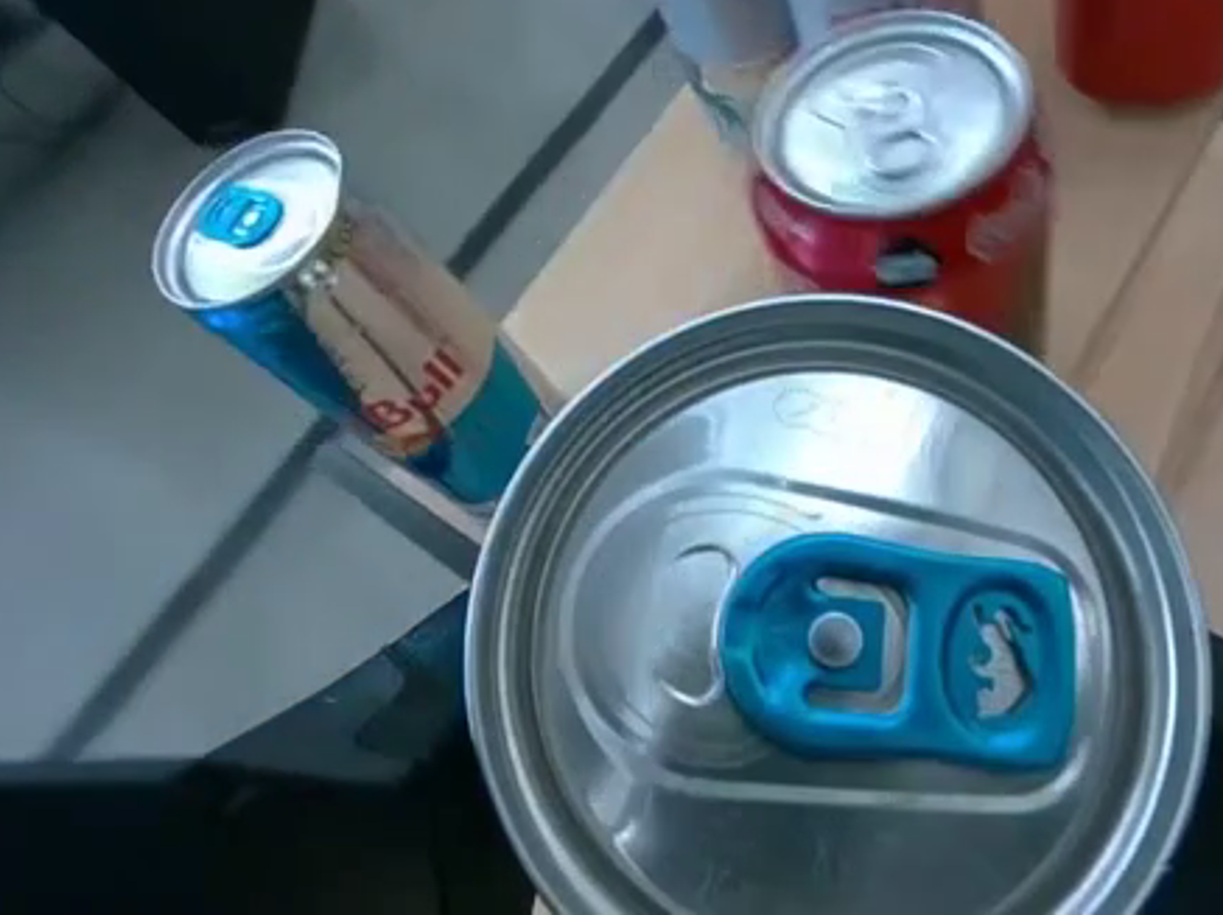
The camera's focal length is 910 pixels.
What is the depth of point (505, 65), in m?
2.044
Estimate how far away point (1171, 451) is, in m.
0.401
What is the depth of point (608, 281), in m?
0.350
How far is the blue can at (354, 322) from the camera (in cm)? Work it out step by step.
Real size ≈ 4.6 cm
Edges: (303, 395), (410, 245)
Size in the image = √((410 - 303)² + (395 - 245)²) = 184 px
Depth = focal length × real size / size in the image = 910 × 4.6 / 184 = 22.8 cm
